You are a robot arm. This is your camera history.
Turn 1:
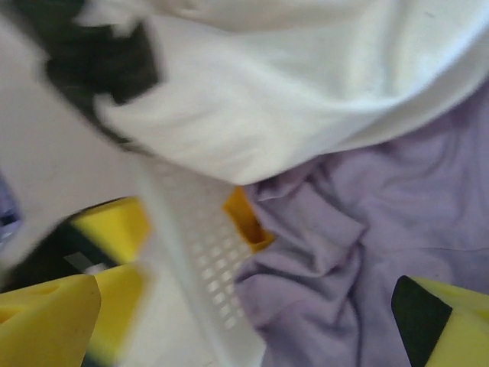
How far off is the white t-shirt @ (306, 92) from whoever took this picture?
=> About 12.5 cm.
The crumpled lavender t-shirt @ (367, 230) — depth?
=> About 17.5 cm.
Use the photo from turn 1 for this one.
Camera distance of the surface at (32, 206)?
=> About 50.5 cm.
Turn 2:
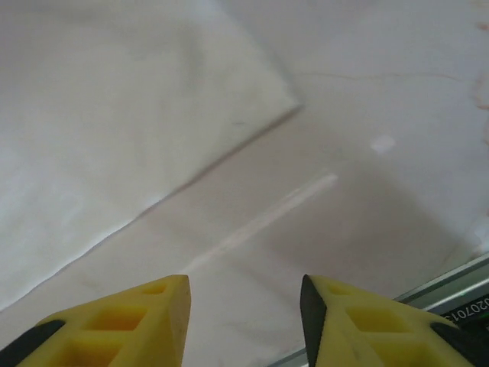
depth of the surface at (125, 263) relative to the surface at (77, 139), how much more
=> About 2.7 cm.
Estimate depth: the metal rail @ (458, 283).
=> About 17.6 cm.
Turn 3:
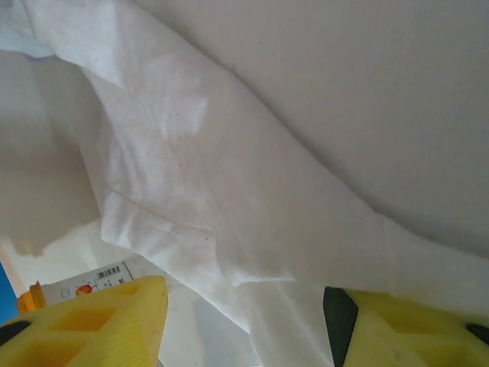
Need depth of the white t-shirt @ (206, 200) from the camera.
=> About 13.8 cm.
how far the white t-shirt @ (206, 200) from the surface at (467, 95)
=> About 10.3 cm.
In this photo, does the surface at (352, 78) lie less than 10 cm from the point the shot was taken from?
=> Yes.
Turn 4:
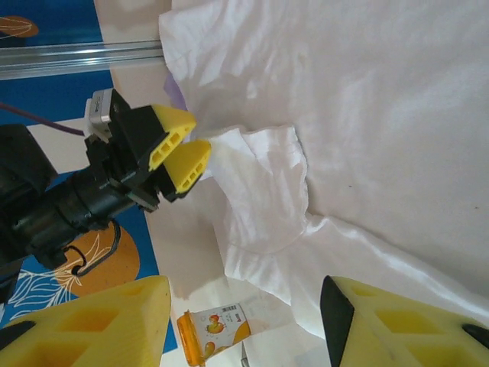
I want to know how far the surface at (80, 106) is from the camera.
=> About 63.0 cm.
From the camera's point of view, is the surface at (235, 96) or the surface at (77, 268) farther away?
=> The surface at (77, 268).
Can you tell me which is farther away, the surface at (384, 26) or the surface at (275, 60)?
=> The surface at (275, 60).
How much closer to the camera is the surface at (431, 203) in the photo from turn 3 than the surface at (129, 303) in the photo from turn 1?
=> 6.3 cm.
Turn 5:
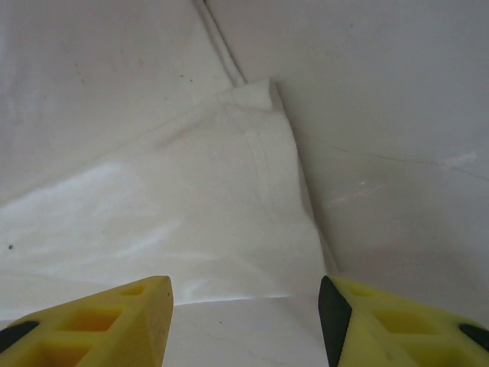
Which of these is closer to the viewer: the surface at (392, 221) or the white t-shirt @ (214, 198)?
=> The surface at (392, 221).
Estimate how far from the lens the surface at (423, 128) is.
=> About 11.0 cm.
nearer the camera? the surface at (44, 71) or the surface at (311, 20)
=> The surface at (311, 20).
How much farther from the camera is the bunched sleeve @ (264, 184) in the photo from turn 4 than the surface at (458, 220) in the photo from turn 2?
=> 15.9 cm.
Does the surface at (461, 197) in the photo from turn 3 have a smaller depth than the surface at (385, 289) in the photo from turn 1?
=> Yes.
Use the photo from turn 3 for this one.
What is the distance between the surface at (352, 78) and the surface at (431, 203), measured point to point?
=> About 3.7 cm.
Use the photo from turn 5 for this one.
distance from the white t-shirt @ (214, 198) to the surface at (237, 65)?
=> About 6.4 cm.
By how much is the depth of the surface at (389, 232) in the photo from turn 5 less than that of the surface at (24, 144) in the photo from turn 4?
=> 14.9 cm.
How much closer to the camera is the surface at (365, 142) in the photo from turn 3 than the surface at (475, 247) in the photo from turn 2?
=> 8.5 cm.
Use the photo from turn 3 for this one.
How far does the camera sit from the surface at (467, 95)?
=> About 6.0 cm.
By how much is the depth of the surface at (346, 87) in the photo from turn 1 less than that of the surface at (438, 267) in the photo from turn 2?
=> 4.9 cm.
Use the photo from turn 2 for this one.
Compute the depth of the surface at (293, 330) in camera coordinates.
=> About 19.4 cm.
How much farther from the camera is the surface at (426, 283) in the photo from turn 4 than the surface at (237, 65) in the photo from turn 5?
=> 3.2 cm.
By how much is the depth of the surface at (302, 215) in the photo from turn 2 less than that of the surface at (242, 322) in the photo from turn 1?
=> 6.6 cm.
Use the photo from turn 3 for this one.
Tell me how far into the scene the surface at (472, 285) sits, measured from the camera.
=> About 7.0 cm.
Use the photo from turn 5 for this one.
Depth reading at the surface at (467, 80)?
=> About 10.0 cm.
